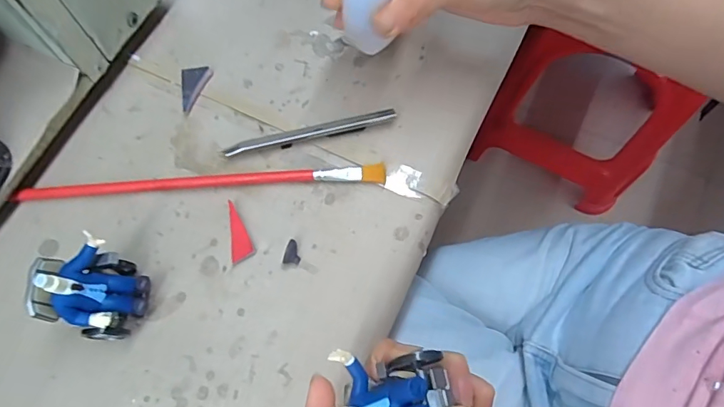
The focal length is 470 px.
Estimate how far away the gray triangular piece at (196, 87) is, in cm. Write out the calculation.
Edge pixels: (188, 68), (188, 115)
Physical span across the line of sight ≈ 3.4 cm
Span in pixels = 115 - 68 = 47 px
Depth = focal length × physical span / span in pixels = 470 × 3.4 / 47 = 34.0 cm
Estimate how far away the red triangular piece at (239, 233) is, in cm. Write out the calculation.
Edge pixels: (231, 200), (235, 265)
Physical span across the line of sight ≈ 4.4 cm
Span in pixels = √((235 - 231)² + (265 - 200)²) = 65 px
Depth = focal length × physical span / span in pixels = 470 × 4.4 / 65 = 31.8 cm
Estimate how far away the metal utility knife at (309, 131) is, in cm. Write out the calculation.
Edge pixels: (222, 153), (396, 115)
Physical span across the line of sight ≈ 12.7 cm
Span in pixels = √((396 - 222)² + (153 - 115)²) = 178 px
Depth = focal length × physical span / span in pixels = 470 × 12.7 / 178 = 33.5 cm
